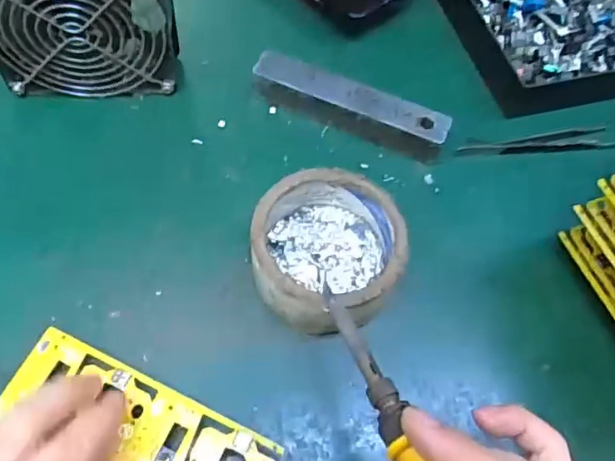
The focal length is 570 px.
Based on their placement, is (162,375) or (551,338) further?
(551,338)

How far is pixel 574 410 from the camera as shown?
0.335 metres

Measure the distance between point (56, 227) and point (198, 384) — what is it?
13.5 cm

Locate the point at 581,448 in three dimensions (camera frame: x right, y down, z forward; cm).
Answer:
(15.1, 12.0, 33.2)

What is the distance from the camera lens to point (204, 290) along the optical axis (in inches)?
13.19

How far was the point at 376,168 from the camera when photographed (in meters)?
0.391

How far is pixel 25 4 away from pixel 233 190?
169 mm

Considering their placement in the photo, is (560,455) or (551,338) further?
(551,338)

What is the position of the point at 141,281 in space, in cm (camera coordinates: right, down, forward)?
(-9.9, 3.1, 33.6)

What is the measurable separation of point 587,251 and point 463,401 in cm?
11.5

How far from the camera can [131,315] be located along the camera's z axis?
32.5 cm

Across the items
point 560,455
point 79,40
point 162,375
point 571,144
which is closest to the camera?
point 560,455

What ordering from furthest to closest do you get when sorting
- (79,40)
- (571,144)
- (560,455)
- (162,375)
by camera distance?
(571,144), (79,40), (162,375), (560,455)

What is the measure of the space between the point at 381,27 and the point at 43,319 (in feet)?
1.090

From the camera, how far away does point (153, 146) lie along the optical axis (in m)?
0.385

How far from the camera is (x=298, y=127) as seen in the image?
399 millimetres

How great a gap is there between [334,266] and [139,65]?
0.189 m

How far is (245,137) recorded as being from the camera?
0.392 meters

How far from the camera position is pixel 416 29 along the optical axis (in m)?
0.463

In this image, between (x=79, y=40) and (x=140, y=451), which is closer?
(x=140, y=451)

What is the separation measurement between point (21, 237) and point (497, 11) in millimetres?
388

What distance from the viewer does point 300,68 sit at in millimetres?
391

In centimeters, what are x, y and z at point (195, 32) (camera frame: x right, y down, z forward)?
(-8.8, -15.5, 43.3)
